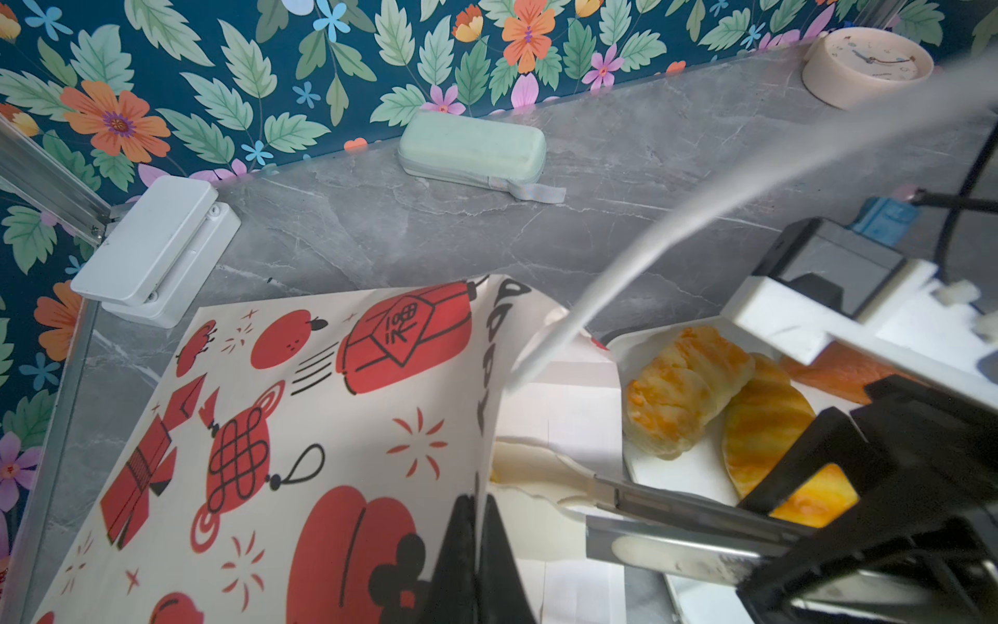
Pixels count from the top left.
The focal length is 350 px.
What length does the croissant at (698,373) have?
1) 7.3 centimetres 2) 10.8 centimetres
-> 2
